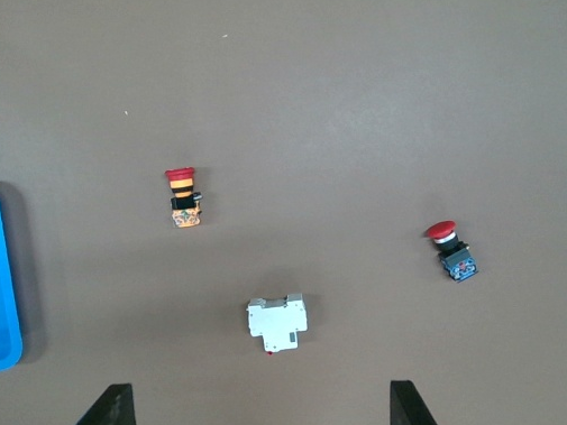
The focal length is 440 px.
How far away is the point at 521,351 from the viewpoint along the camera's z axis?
23.81 inches

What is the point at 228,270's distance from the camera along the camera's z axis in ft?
1.994

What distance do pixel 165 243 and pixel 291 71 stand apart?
0.290 metres

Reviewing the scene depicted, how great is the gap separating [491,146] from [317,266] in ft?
0.934

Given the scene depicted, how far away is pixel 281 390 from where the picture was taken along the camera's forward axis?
2.042 ft

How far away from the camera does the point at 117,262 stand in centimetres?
61.1

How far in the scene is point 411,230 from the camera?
0.594 m

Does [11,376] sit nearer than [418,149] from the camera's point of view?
No

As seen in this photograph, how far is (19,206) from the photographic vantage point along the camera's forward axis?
607 millimetres

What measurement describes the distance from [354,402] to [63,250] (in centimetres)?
47.0

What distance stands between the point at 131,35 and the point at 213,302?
0.375 metres

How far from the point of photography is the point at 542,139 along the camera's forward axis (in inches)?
22.66

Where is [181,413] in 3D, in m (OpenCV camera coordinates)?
(-0.151, 0.298, 0.630)

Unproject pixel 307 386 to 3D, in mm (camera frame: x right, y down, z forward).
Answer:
(34, 254, 621)

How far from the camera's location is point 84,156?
59.8 centimetres

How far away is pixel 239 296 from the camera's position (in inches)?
24.04

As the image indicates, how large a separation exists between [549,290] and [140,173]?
591 mm

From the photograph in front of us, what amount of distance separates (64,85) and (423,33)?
0.480 m

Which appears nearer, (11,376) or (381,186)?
(381,186)

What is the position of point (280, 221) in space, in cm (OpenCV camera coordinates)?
(-0.5, 1.3, 59.9)
